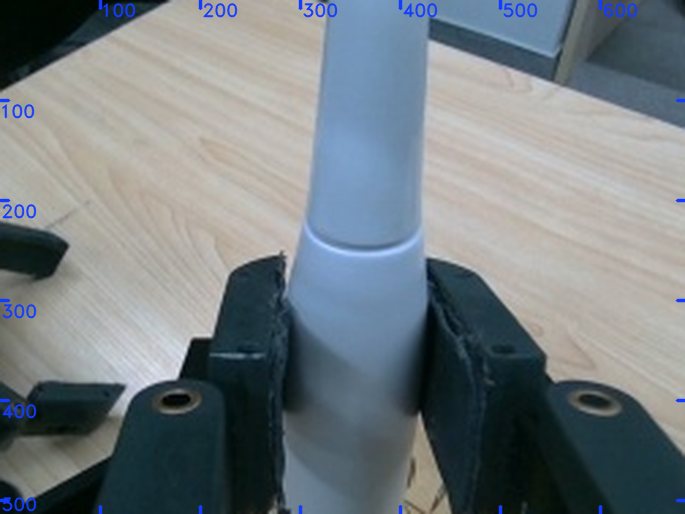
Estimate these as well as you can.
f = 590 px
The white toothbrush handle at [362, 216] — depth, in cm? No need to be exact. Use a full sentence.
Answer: From where the picture was taken, the white toothbrush handle at [362, 216] is about 8 cm away.
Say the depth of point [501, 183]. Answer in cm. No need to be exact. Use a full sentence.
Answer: Along the camera's viewing axis, point [501, 183] is 34 cm out.
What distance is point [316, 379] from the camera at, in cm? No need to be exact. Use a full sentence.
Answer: The image puts point [316, 379] at a depth of 9 cm.
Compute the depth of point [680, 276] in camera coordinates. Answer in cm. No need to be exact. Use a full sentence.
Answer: From where the picture was taken, point [680, 276] is about 30 cm away.
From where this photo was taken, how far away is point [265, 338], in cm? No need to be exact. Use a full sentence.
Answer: The image puts point [265, 338] at a depth of 8 cm.
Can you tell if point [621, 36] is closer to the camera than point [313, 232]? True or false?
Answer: False.
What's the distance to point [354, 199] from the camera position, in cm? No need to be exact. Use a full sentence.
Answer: Seen from the camera, point [354, 199] lies at a depth of 8 cm.
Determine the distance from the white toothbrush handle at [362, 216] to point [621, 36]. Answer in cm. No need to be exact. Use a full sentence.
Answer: The direct distance between the white toothbrush handle at [362, 216] and point [621, 36] works out to 166 cm.
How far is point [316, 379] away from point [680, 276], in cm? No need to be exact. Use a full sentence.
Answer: The estimated distance from point [680, 276] to point [316, 379] is 27 cm.
